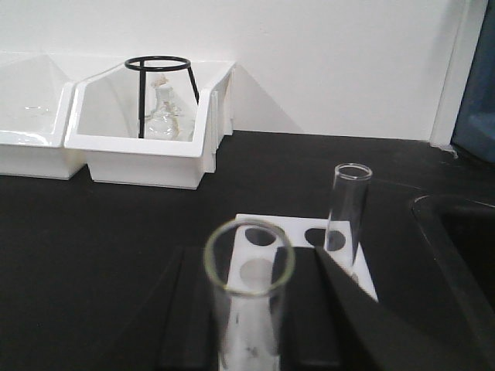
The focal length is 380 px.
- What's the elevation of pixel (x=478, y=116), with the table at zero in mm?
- 53mm
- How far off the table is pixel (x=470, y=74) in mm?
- 107mm
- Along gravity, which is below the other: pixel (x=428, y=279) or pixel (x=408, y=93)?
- pixel (x=428, y=279)
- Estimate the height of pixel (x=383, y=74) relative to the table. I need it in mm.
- 98mm
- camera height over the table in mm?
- 222mm
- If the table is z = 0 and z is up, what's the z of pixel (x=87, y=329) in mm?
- 0mm
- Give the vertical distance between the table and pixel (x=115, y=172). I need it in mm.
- 16mm
